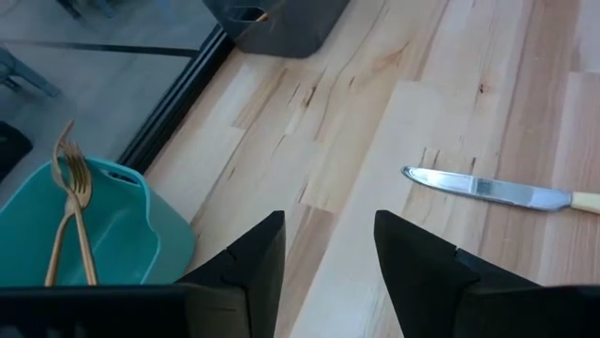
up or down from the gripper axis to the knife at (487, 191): down
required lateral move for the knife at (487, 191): right
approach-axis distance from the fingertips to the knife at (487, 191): 0.101 m
